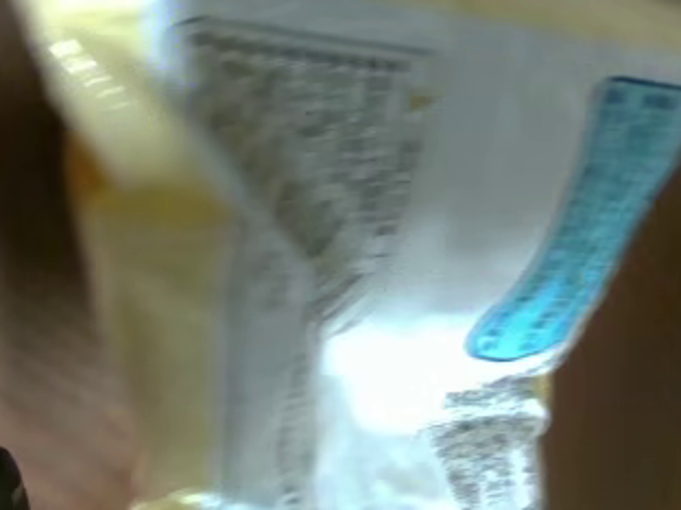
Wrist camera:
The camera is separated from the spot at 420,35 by 9.6 centimeters.
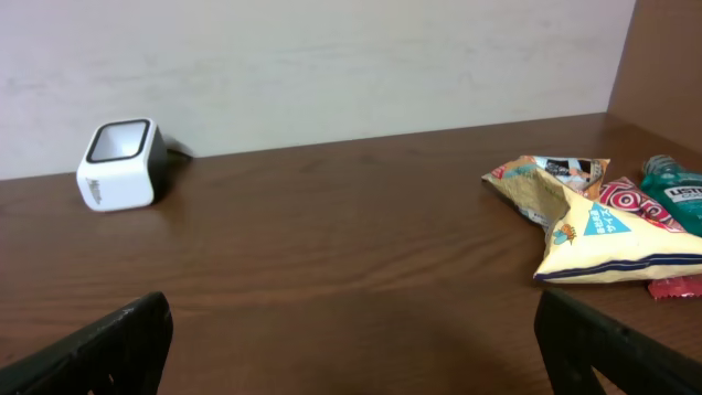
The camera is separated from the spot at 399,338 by 27.8 centimeters.
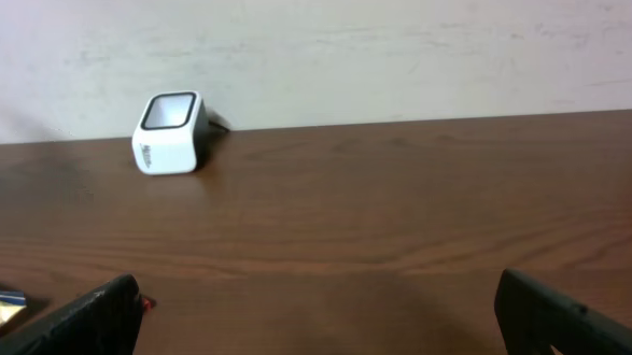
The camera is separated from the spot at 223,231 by 37.9 centimeters.
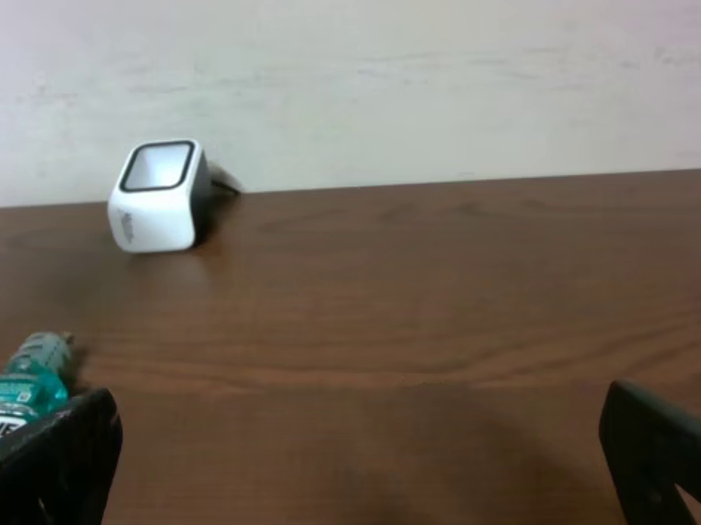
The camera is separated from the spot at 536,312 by 37.2 centimeters.
